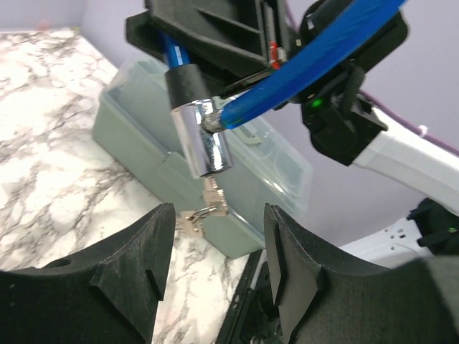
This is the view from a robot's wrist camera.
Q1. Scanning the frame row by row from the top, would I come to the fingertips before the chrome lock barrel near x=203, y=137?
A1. no

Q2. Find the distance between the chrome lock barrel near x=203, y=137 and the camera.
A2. 14.4 centimetres

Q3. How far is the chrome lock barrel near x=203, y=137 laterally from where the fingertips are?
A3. left 0.8 centimetres

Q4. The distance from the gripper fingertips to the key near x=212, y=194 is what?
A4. 1.0 centimetres

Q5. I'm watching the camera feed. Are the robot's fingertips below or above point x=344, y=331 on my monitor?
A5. above

